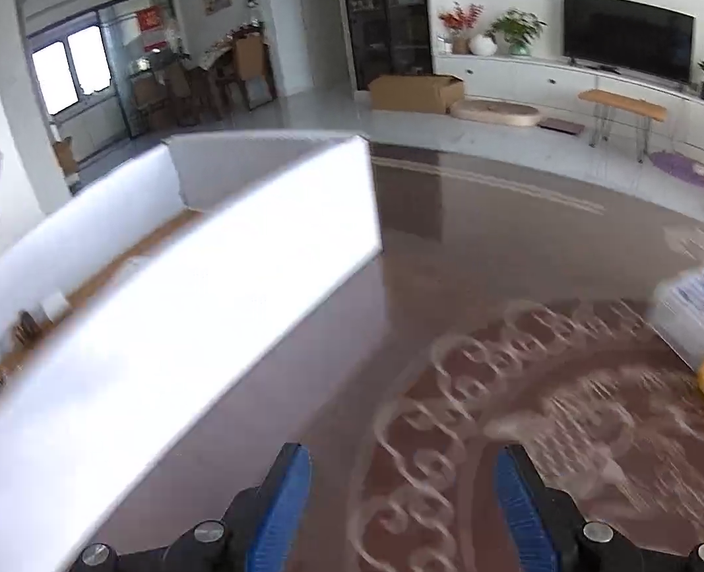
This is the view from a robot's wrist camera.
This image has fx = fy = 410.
Input: What is the distance between the camera and pixel column 251, row 84? Roughly is fine.
Output: Along the camera's viewing axis, pixel column 251, row 84 is 4.0 m out.
Input: If you measured straight from pixel column 251, row 84 to pixel column 350, row 111 with a ruler, what would you get? Roughly is fine.
Output: distance from pixel column 251, row 84 to pixel column 350, row 111 is roughly 1.6 m
Input: Find the depth of pixel column 111, row 90. Roughly is fine.
Output: The range from the camera to pixel column 111, row 90 is 4.2 m.
